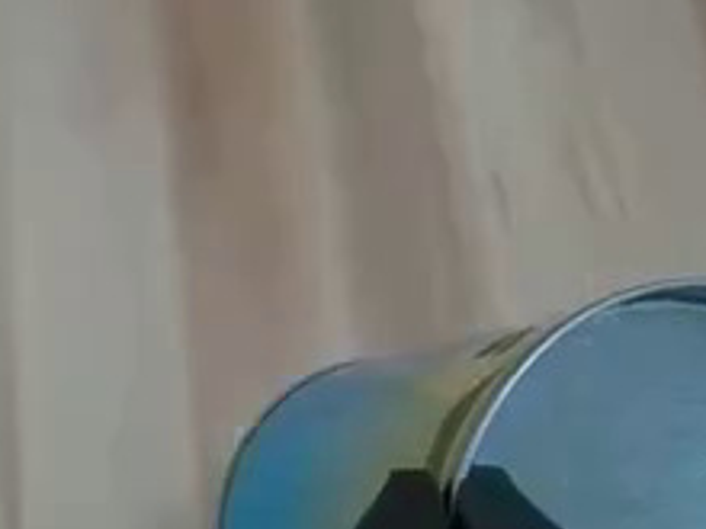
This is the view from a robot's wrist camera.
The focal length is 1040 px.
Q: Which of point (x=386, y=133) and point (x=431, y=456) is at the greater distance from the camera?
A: Point (x=386, y=133)
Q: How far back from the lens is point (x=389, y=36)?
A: 33.7 centimeters
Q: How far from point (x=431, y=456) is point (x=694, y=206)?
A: 24.5 centimeters
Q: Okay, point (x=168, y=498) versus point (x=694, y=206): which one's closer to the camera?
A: Point (x=168, y=498)
